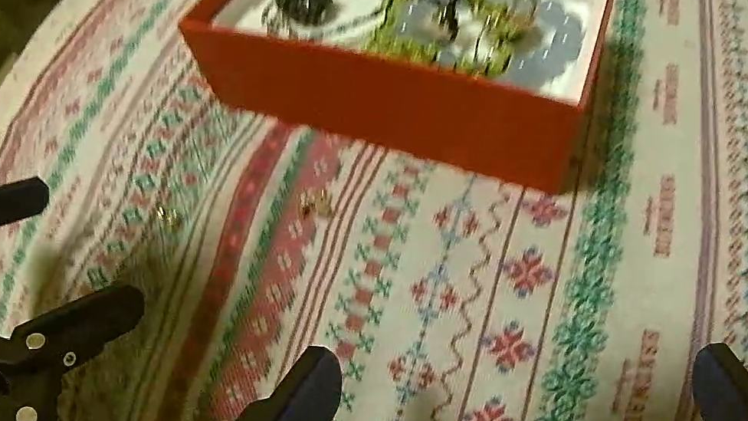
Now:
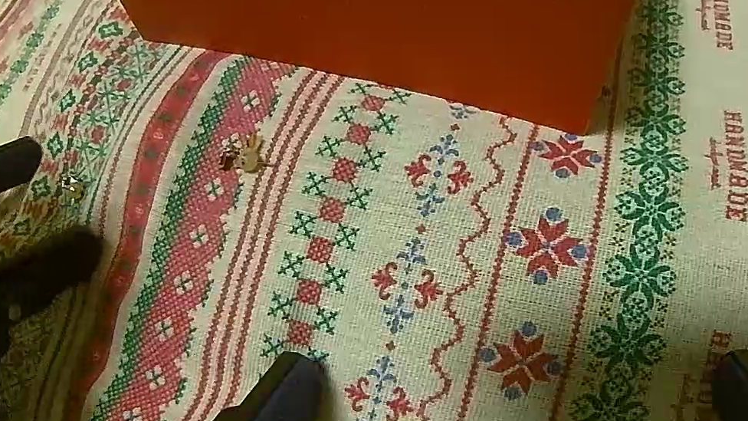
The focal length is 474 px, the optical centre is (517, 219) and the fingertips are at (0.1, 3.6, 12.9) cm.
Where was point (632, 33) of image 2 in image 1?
[598, 115]
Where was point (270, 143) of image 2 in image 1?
[338, 197]
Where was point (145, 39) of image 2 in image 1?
[223, 105]
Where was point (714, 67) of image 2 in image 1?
[659, 140]
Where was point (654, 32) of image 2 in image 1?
[614, 114]
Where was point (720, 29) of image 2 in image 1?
[668, 108]
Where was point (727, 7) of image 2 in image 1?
[676, 88]
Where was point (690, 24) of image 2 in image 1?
[645, 105]
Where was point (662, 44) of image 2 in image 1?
[620, 123]
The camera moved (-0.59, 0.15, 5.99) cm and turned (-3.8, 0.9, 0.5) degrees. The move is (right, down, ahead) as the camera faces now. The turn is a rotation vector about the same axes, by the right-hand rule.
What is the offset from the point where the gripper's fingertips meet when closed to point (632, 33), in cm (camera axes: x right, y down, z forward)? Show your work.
Same point in image 1: (598, 115)
Lens distortion: too large to triangulate
Estimated depth ≈ 14.9 cm
Right of the camera ≈ 3.9 cm
Down from the camera ≈ -6.4 cm
Offset = (right, down, depth) − fingertips = (3.9, -6.4, 14.9) − (0.1, 3.6, 12.9) = (3.8, -10.0, 2.0) cm
Between the fingers? no
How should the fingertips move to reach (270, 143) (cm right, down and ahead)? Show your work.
Same point in image 1: (338, 197)
Lens distortion: too large to triangulate
Estimated depth ≈ 12.1 cm
Right of the camera ≈ -7.1 cm
Down from the camera ≈ -2.2 cm
Offset = (right, down, depth) − fingertips = (-7.1, -2.2, 12.1) − (0.1, 3.6, 12.9) = (-7.2, -5.8, -0.8) cm
Between the fingers? no
